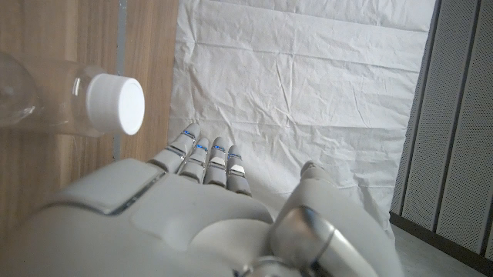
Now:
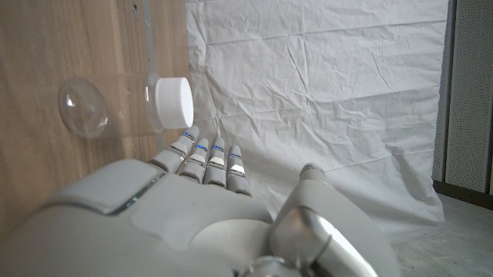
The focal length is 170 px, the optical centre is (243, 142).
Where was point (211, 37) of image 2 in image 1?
[201, 36]
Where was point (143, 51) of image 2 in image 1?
[110, 35]
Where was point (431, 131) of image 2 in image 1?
[394, 170]
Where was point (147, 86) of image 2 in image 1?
[80, 78]
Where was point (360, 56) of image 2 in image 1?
[342, 88]
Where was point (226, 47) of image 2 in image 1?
[215, 50]
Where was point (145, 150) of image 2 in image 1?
[93, 145]
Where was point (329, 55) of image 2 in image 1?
[314, 81]
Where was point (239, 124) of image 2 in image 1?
[217, 130]
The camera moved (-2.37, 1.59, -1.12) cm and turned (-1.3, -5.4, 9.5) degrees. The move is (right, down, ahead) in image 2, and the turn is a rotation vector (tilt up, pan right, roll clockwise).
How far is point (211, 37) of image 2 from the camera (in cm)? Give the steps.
Match in image 1: (201, 36)
Lens distortion: small, but non-square pixels can throw off triangulation
Estimated depth ≈ 49.9 cm
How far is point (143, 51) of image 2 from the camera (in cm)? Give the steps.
Match in image 1: (110, 35)
Lens distortion: small, but non-square pixels can throw off triangulation
Estimated depth ≈ 23.1 cm
